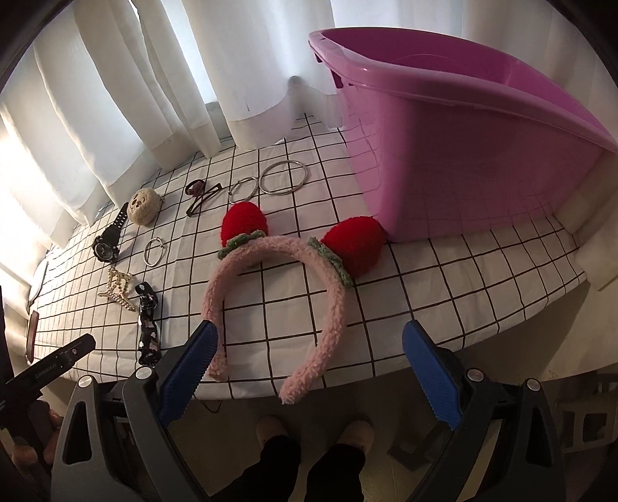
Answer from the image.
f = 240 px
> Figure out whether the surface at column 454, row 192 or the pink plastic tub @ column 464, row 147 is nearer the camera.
the pink plastic tub @ column 464, row 147
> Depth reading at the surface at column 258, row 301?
24.4 centimeters
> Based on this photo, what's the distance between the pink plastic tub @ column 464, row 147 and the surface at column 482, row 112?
3.4 centimeters
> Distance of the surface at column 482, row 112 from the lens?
8.1 centimeters
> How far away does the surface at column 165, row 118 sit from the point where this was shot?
31.9 centimeters
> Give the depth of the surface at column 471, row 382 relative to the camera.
6.1 centimeters
